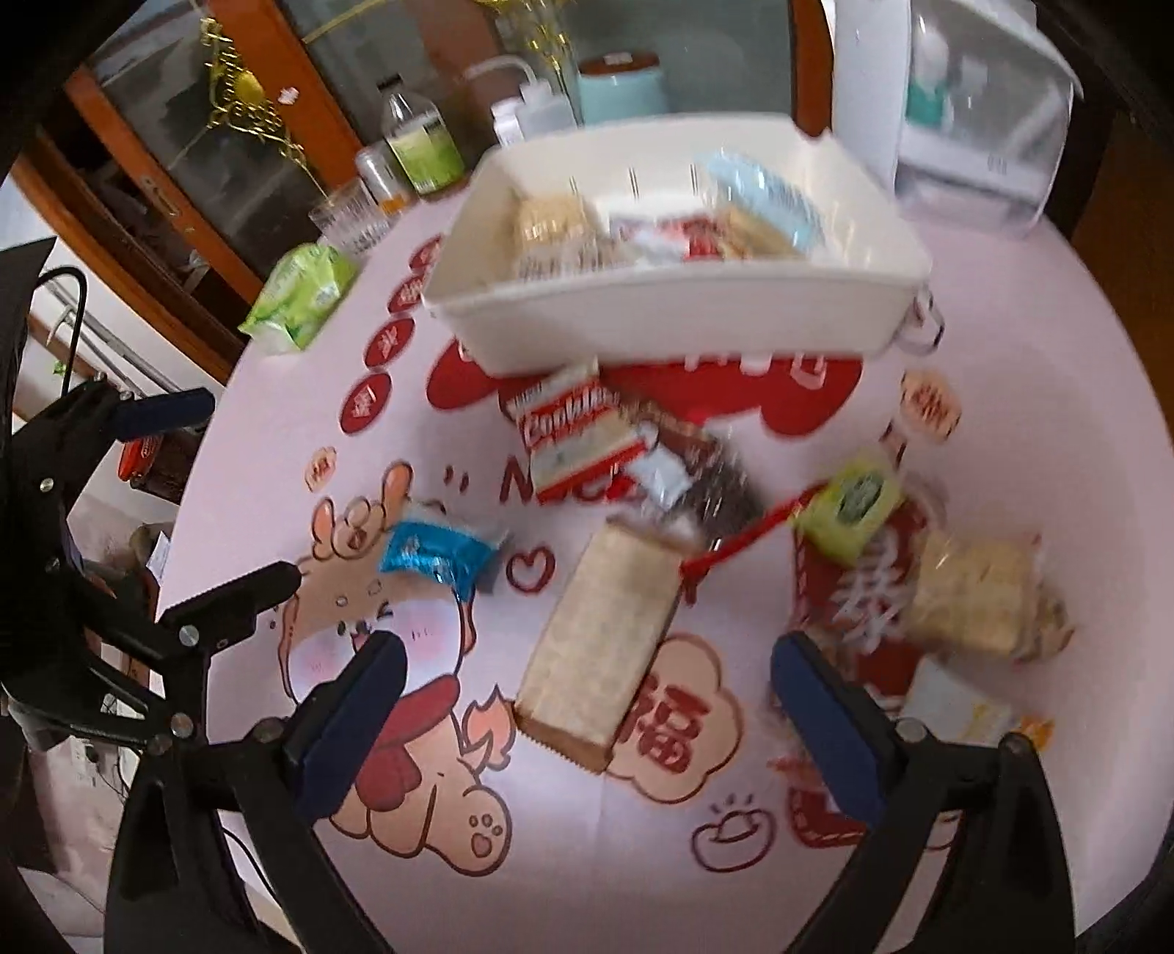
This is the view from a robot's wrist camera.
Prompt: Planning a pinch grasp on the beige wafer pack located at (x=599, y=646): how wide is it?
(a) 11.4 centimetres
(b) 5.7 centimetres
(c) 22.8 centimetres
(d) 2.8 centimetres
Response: b

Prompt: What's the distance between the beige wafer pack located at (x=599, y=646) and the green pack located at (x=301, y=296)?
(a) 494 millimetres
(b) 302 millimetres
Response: a

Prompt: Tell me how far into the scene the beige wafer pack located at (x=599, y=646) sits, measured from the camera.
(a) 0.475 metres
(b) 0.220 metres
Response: b

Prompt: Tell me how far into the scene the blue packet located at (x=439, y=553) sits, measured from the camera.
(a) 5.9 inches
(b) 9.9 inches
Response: b

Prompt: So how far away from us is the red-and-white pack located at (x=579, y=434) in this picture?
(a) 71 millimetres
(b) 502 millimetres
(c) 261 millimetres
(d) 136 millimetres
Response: c

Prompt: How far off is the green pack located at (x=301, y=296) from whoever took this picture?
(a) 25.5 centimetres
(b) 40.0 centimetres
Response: b

